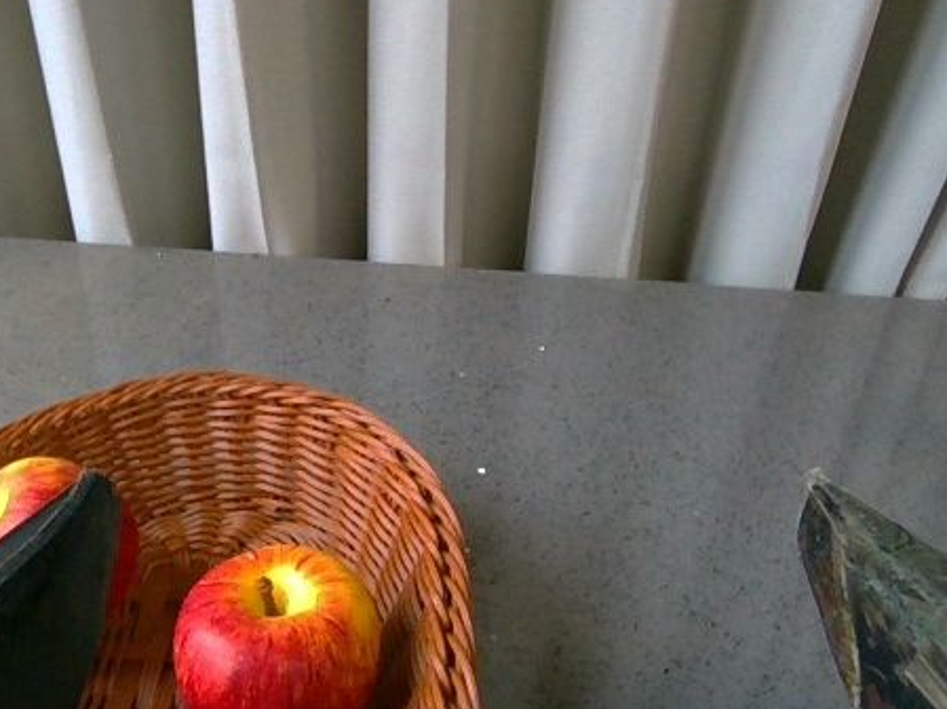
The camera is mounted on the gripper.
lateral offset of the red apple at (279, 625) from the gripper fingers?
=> left by 4.0cm
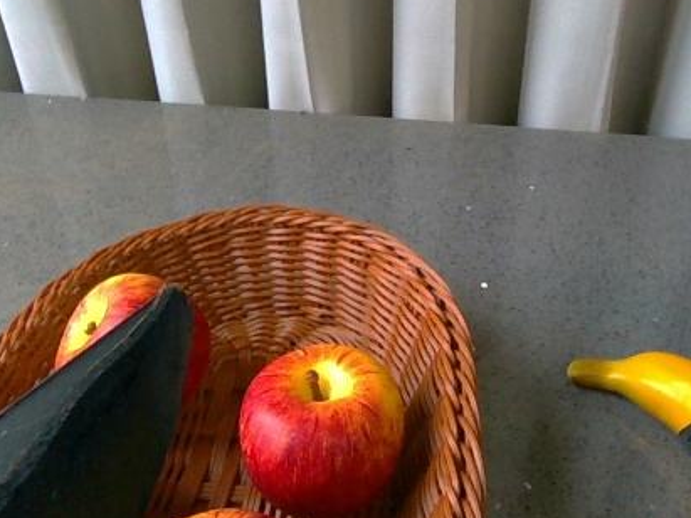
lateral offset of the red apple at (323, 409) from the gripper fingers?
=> left by 3.9cm
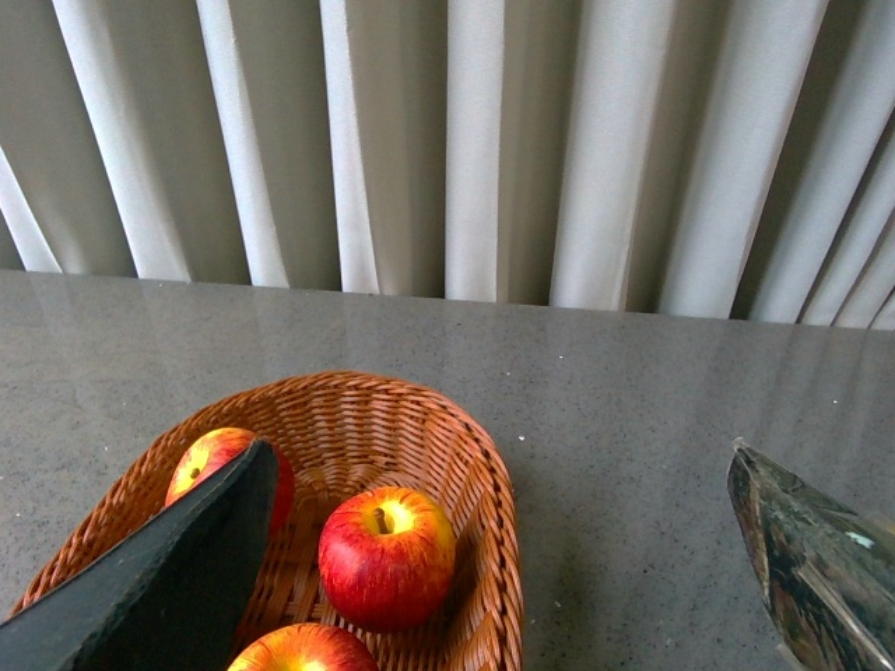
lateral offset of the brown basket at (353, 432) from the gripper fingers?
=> left by 8.1cm
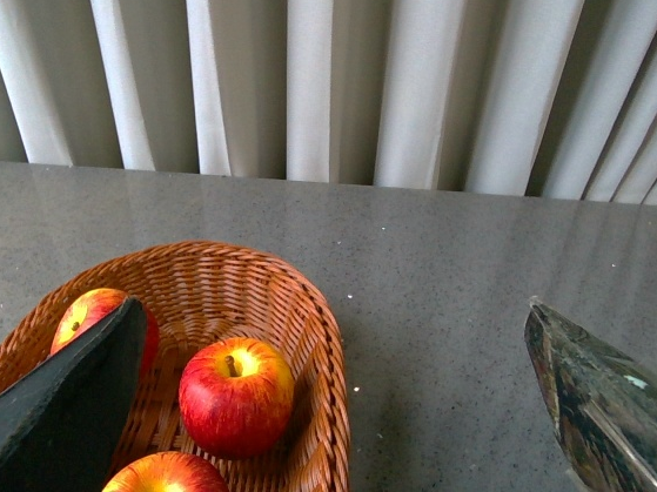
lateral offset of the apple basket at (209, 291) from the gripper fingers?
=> left by 8.1cm
